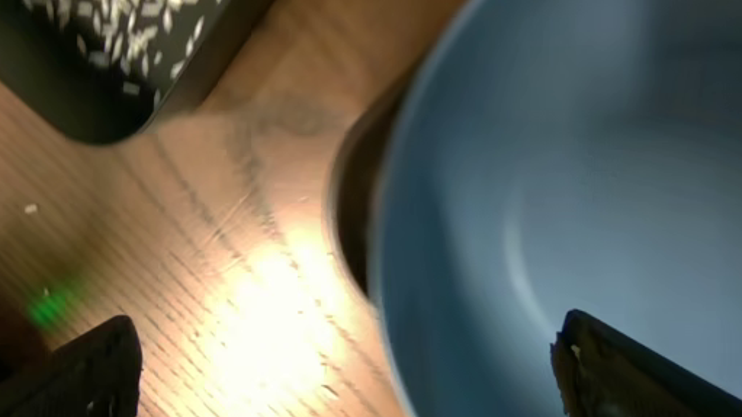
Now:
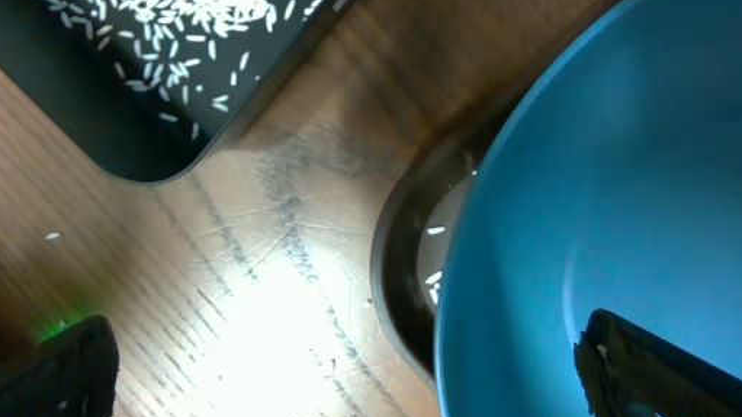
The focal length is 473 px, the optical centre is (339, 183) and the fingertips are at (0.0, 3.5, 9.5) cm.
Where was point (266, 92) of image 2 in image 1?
[219, 57]
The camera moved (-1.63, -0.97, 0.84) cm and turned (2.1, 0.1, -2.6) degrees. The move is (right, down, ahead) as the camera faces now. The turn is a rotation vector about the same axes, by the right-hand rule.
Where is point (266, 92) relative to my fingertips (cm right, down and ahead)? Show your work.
Same point in image 1: (219, 57)
Lens distortion: small
With the camera's turn undone = (219, 57) rotated by (-2.1, -0.1, 2.6) degrees = (225, 70)
Parallax in x = 225 - 266 = -41 px
Pixels from centre = 225 - 339 = -114 px
Depth = (focal length * move right - pixels from centre * move ahead) / parallax = (473 * (-1.63) - (-114) * 0.84) / (-41) = (-770.99 - (-95.76)) / (-41) = -675.23 / (-41) = 16.5 cm
Right of the camera = (x - centre x) * depth / focal length = (266 - 339) * 16.5 / 473 = -2.5 cm
Down from the camera = (y - centre y) * depth / focal length = (92 - 183) * 16.5 / 473 = -3.2 cm
Offset = (right, down, depth) - fingertips = (-2.5, -3.2, 16.5) - (0.0, 3.5, 9.5) = (-2.5, -6.7, 7.0) cm
Would the fingertips close on that exact spot? no
